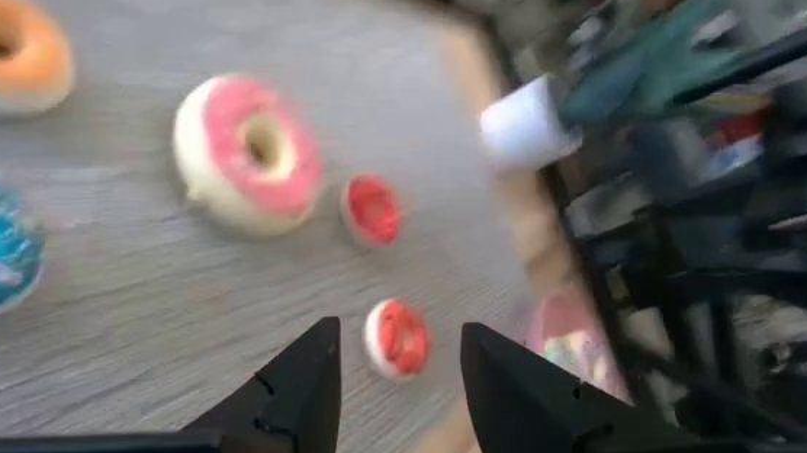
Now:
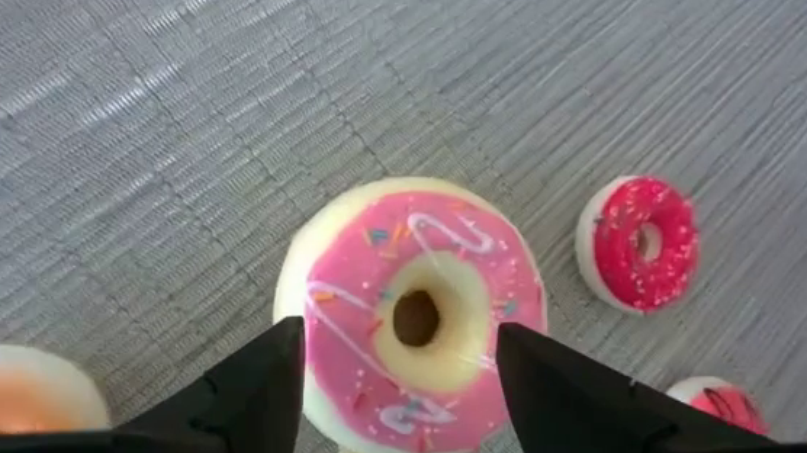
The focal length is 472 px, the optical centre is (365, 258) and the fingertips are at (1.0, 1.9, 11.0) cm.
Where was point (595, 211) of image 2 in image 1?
[352, 178]
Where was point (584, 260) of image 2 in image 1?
[342, 200]
